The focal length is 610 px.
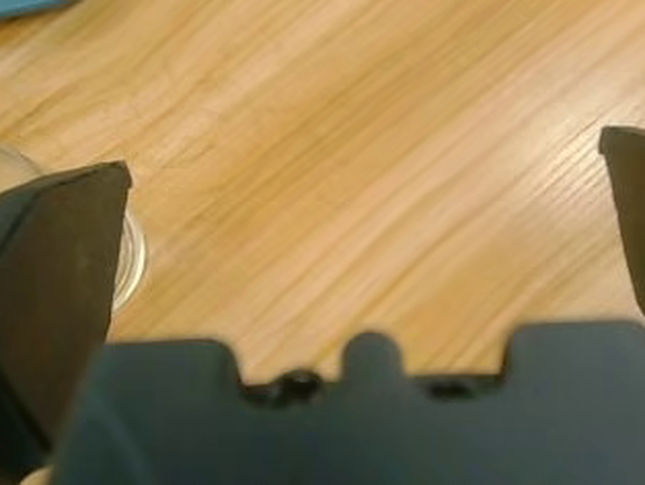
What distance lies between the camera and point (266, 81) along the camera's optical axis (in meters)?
0.30

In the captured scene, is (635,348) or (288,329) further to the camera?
(288,329)

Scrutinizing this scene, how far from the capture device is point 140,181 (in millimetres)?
305

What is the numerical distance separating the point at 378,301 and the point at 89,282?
0.649 ft

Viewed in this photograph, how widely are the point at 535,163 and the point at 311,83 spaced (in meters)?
0.12

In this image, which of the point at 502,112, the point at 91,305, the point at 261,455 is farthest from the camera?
the point at 502,112

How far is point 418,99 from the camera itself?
0.964 ft

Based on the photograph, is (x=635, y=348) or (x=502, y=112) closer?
(x=635, y=348)

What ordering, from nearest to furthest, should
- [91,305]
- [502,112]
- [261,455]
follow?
[261,455], [91,305], [502,112]

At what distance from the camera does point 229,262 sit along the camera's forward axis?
0.30 meters

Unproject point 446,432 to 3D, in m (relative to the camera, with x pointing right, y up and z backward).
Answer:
(0.010, -0.015, -0.050)

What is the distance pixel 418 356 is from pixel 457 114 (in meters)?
0.12

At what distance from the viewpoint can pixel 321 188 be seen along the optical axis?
0.971ft

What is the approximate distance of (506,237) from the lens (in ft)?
0.94

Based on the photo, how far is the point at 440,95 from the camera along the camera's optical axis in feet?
0.96

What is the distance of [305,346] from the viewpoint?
0.959 feet

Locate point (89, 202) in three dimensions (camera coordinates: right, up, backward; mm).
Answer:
(-39, 7, -106)

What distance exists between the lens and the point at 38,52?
1.032 ft

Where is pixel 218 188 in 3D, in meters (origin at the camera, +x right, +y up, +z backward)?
(-0.051, 0.027, -0.301)

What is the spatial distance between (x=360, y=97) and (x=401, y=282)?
0.304 ft

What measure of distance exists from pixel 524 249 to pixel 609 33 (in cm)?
11.5

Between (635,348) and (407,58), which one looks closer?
(635,348)

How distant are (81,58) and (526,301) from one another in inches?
9.87
